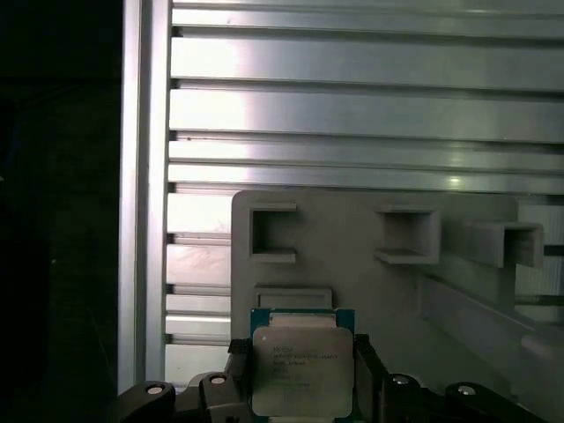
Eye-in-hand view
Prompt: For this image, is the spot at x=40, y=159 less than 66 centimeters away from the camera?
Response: no

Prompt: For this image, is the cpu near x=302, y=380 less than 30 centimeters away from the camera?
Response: yes

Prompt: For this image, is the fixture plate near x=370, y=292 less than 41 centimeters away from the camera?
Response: yes

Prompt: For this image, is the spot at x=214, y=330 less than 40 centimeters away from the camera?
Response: yes

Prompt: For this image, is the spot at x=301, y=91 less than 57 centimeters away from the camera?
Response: yes

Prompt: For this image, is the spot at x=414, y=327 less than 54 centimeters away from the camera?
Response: yes

